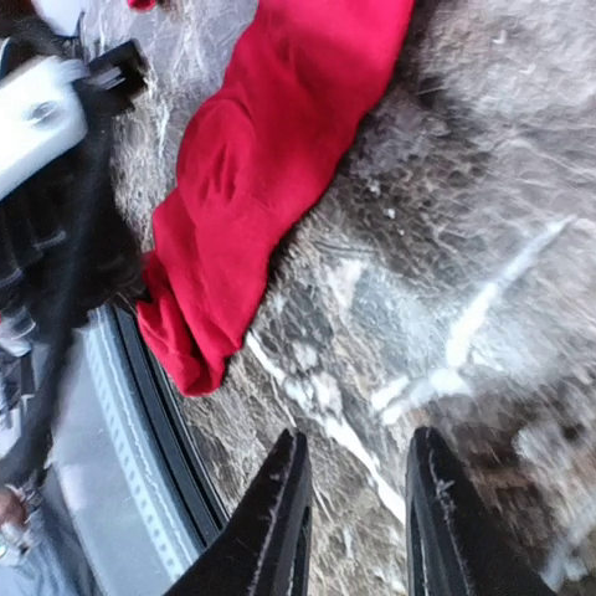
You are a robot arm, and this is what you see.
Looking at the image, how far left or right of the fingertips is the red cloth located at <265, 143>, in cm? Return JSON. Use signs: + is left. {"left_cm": 3.0}
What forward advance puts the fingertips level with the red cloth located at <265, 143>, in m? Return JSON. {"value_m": 0.076}
